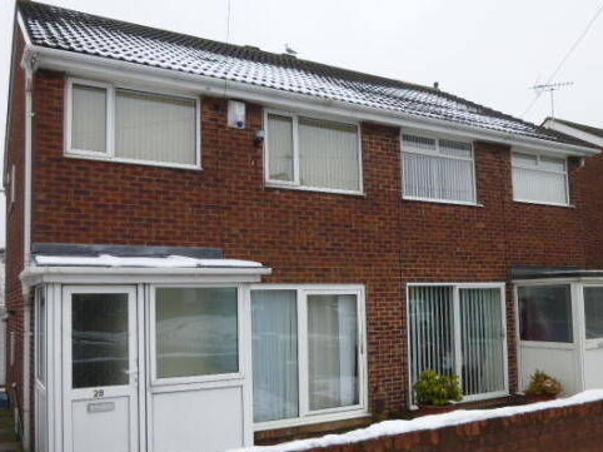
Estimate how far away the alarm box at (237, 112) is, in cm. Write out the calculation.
Edge pixels: (236, 100), (236, 128)
True size ≈ 39.1 cm
Size in the image = 128 - 100 = 28 px
Focal length ≈ 550 px
Depth = focal length · true size / size in the image = 550 · 39.1 / 28 = 768.0 cm
